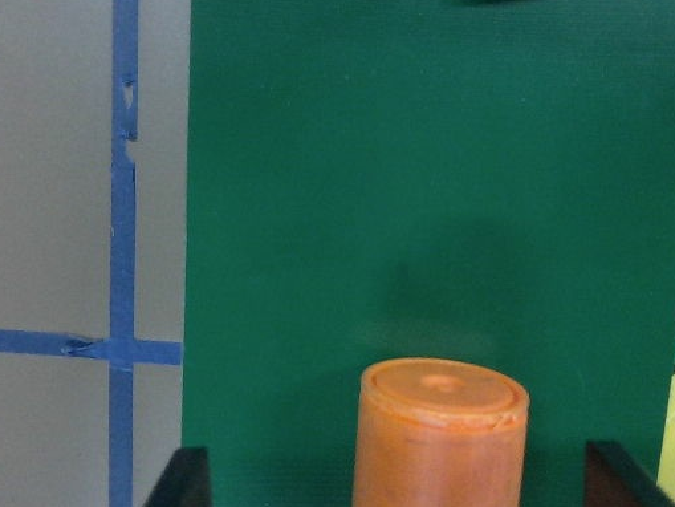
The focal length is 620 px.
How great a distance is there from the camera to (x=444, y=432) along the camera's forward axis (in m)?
0.150

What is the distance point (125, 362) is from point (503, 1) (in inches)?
7.92

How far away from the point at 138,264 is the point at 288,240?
0.102m

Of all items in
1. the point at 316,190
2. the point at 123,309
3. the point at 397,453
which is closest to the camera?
the point at 397,453

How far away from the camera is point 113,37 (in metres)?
0.240

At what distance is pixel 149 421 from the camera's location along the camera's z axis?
26.7cm

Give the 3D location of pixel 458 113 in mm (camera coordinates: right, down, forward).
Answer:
(34, -40, 173)

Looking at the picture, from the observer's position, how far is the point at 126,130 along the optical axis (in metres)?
0.246

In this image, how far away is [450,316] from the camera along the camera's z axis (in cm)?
18.4

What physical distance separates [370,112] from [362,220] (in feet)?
0.102

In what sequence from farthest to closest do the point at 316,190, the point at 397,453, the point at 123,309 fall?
the point at 123,309 > the point at 316,190 > the point at 397,453

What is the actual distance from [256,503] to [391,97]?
130 millimetres

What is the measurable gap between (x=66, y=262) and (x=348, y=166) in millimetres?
142

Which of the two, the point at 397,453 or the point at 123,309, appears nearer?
the point at 397,453

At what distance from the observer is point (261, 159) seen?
176 millimetres

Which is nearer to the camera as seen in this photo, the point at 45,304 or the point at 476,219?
the point at 476,219

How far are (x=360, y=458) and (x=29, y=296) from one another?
166 mm

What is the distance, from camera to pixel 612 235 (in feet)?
0.588

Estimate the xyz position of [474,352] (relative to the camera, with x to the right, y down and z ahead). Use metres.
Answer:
(0.041, 0.030, 0.185)

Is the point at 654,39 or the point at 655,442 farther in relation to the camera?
the point at 655,442

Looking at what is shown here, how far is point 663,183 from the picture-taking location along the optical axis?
0.579 ft

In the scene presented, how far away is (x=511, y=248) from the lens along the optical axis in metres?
0.180

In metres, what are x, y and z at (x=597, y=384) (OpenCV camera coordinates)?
(0.079, 0.040, 0.187)
